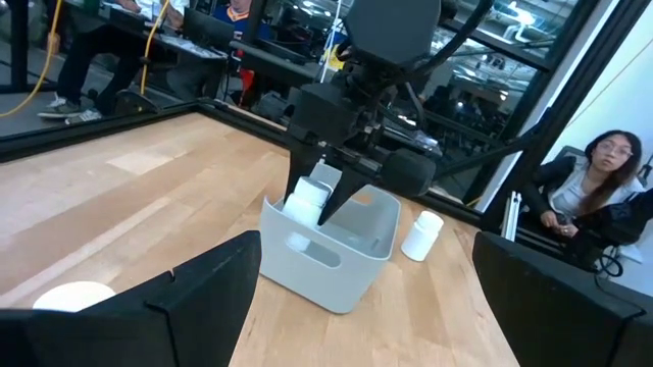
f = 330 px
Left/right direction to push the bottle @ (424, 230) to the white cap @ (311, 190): left.
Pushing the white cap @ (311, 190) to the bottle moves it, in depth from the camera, farther
